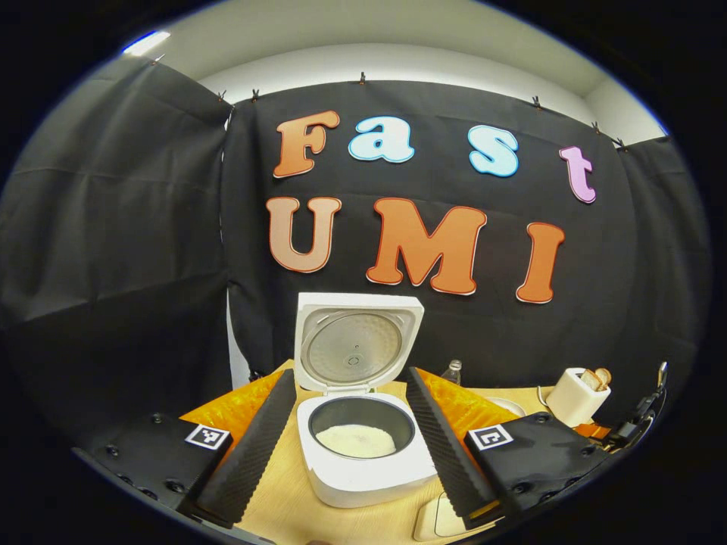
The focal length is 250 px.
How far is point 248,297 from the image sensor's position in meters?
1.005

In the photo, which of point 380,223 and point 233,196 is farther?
point 233,196

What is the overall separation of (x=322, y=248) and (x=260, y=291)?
1.313 ft

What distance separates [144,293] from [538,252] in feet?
4.211

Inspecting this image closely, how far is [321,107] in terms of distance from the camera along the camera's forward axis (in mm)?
768

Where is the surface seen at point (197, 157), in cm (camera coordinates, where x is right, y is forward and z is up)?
(-67.8, 72.1, 55.6)

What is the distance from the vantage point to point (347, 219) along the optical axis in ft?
2.619

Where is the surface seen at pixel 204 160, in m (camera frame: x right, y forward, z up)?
(-0.668, 0.769, 0.554)

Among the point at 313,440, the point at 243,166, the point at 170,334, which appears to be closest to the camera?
the point at 313,440

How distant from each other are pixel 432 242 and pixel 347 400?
0.559 metres

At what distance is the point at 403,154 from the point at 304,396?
928 millimetres

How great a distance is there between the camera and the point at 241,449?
0.188 feet

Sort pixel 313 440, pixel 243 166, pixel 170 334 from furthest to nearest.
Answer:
1. pixel 243 166
2. pixel 170 334
3. pixel 313 440

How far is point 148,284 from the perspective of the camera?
0.544 meters

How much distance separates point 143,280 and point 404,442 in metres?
0.859

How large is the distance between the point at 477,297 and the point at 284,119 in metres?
1.108

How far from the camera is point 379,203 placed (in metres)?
0.757

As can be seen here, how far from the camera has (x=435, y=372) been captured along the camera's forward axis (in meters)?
0.779

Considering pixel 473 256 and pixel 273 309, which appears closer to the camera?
pixel 473 256

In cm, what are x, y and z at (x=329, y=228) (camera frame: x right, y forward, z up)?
(-11.5, 81.8, 17.4)

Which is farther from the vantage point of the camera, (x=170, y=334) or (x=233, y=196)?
(x=233, y=196)

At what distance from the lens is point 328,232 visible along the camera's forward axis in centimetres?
82.1

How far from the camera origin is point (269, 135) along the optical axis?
83.8cm
